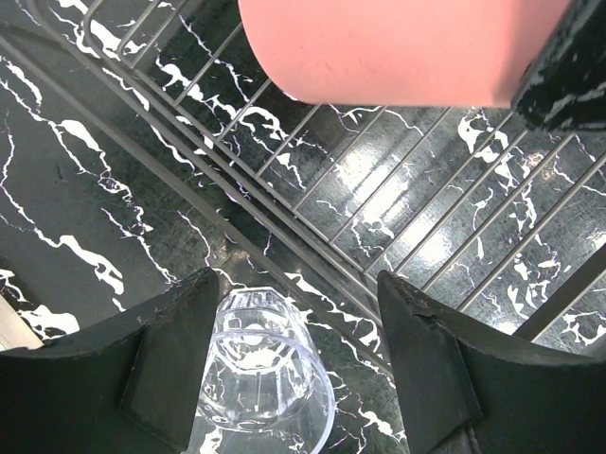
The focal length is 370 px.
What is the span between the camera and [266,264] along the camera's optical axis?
0.828ft

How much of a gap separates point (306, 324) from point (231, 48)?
18.9cm

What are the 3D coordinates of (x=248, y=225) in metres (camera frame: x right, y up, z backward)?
(-0.037, 0.003, -0.247)

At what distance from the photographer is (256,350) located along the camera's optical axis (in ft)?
0.863

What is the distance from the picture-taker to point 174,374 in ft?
0.329

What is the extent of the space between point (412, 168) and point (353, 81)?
0.133 meters

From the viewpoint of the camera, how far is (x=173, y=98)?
22.9 centimetres

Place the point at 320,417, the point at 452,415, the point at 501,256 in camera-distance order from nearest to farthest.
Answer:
the point at 452,415, the point at 320,417, the point at 501,256

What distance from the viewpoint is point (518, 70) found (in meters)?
0.088

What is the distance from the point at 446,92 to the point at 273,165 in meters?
0.147

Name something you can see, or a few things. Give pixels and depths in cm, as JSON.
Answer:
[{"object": "tumbler", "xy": [260, 388], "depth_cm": 25.7}]

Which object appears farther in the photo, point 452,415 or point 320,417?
point 320,417

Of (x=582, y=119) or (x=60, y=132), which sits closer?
(x=582, y=119)

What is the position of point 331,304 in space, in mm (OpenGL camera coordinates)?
(19, -52, -261)

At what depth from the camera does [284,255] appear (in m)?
0.253

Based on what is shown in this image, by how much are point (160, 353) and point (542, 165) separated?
0.269 meters

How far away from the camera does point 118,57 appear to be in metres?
0.222

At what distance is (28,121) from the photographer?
224 millimetres
